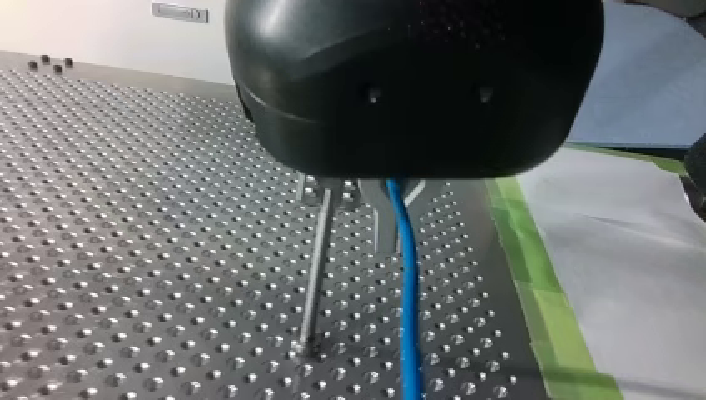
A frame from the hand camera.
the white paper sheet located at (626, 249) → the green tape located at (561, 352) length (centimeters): 21.3
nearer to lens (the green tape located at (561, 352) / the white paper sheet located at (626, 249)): green tape
